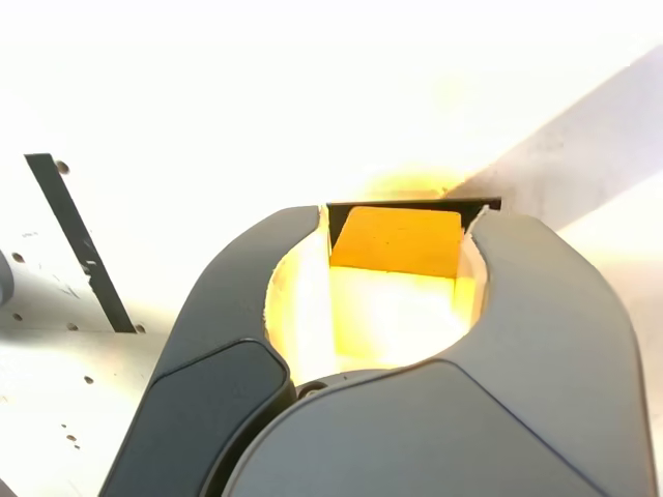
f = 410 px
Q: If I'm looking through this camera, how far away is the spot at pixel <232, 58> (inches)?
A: ~8.1 inches
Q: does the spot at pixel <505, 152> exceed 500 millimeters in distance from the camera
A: No
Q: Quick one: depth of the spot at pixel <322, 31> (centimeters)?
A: ~19.4 centimeters
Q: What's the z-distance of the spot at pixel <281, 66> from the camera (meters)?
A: ~0.205 meters
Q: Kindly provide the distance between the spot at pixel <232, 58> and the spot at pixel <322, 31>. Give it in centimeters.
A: ~4.9 centimeters
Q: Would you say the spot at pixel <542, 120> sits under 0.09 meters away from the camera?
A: No
